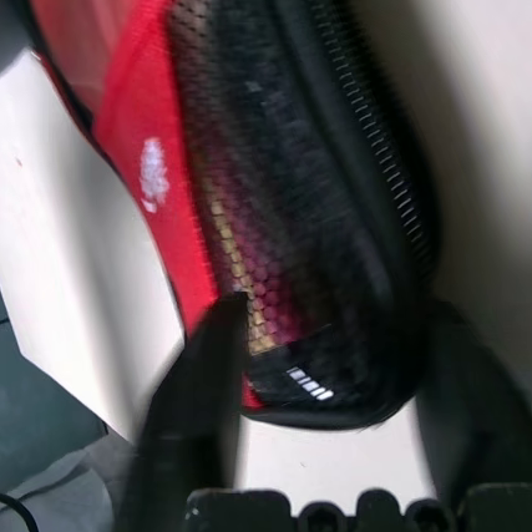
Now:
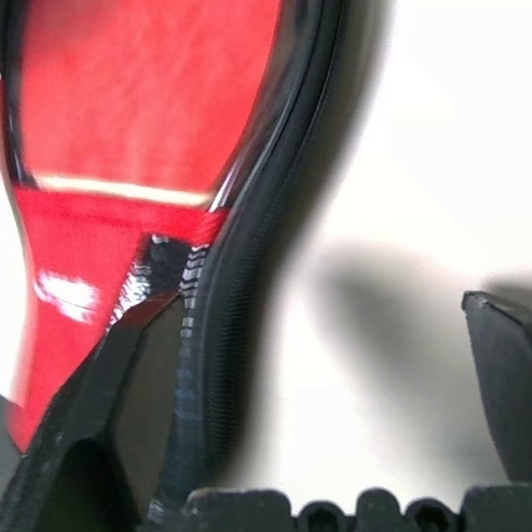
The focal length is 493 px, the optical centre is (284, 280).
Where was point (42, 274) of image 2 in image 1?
hidden
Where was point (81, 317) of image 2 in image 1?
hidden
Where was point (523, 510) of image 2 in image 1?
on the gripper
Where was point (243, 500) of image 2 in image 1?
on the gripper
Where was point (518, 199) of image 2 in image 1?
out of view
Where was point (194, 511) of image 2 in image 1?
on the gripper
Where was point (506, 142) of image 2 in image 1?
out of view
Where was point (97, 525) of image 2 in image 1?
on the gripper
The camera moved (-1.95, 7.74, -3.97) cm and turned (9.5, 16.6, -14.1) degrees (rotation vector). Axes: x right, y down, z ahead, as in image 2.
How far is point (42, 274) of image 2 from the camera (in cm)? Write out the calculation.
Same point in image 1: hidden, so can't triangulate
Depth ≈ 19.9 cm
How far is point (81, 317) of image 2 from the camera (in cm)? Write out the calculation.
Same point in image 1: hidden, so can't triangulate
Depth ≈ 18.5 cm
